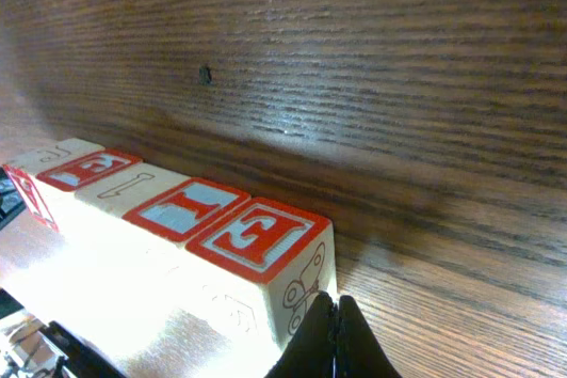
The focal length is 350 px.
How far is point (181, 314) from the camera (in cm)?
20.1
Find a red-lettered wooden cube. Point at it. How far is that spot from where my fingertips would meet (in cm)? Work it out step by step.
Where the fingertips would meet: pixel (331, 311), depth ≈ 9.5 cm
Red-lettered wooden cube: pixel (265, 248), depth ≈ 9.0 cm
Forward = object depth − fingertip depth = 9.0 − 9.5 = -0.5 cm
Right of the fingertips ≈ -1.7 cm
Down from the fingertips ≈ -1.8 cm
Straight-line distance = √(forward² + right² + down²) = √((-0.5)² + (-1.7)² + (-1.8)²) = 2.5 cm
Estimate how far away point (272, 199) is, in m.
0.110
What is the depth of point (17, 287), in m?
0.574
